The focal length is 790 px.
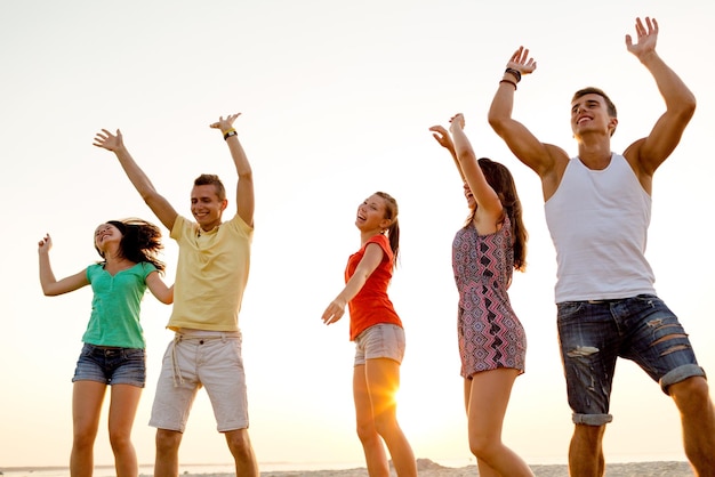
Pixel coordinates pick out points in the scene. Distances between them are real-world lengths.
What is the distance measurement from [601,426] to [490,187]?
168 cm

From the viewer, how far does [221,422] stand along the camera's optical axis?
19.7 ft

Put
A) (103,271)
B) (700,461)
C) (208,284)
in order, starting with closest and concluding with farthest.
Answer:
(700,461) < (208,284) < (103,271)

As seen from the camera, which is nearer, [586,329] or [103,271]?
[586,329]

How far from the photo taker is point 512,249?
5.54m

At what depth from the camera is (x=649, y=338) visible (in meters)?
4.54

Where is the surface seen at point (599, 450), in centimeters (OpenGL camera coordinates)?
(144, -126, -471)

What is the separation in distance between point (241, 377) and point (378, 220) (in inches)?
78.7

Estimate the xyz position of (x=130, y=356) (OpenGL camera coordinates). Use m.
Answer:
(-2.03, -1.06, -7.08)

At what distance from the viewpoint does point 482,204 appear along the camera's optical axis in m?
5.34

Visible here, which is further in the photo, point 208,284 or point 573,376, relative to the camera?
point 208,284

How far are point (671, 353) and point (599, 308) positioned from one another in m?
0.48

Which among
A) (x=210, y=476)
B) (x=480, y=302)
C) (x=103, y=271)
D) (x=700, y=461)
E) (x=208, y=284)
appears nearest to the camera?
(x=700, y=461)

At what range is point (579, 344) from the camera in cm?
476

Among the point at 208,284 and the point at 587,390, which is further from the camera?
the point at 208,284

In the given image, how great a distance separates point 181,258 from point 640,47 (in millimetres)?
3911

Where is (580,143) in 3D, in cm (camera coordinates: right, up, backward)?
(147, 63, -521)

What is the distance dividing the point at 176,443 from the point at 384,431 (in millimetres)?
1651

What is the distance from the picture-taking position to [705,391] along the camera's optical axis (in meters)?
4.36

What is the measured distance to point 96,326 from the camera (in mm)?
7156

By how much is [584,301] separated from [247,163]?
304cm

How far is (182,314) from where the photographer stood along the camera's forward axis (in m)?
6.37

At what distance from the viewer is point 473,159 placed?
520cm
